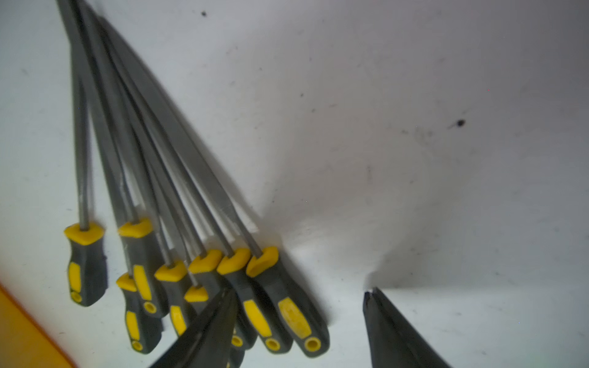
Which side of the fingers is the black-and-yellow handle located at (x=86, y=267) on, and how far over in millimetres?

131 left

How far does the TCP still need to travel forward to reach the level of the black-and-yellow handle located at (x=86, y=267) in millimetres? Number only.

30

